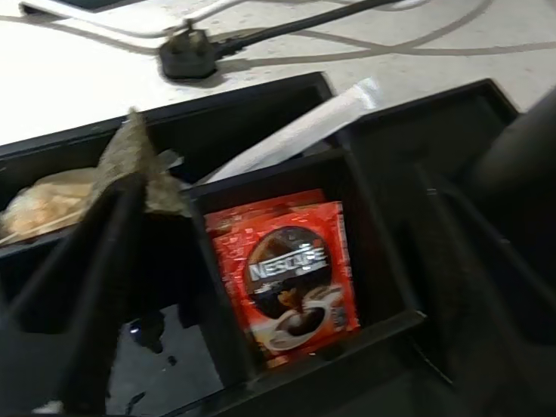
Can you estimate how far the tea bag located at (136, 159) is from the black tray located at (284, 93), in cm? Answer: About 8 cm apart.
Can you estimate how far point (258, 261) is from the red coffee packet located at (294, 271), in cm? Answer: About 2 cm apart.
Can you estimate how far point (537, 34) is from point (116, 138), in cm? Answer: About 41 cm apart.
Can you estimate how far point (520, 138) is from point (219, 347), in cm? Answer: About 16 cm apart.
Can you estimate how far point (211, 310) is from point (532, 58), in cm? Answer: About 36 cm apart.
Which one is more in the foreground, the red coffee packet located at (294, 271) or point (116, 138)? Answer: I'd say point (116, 138).
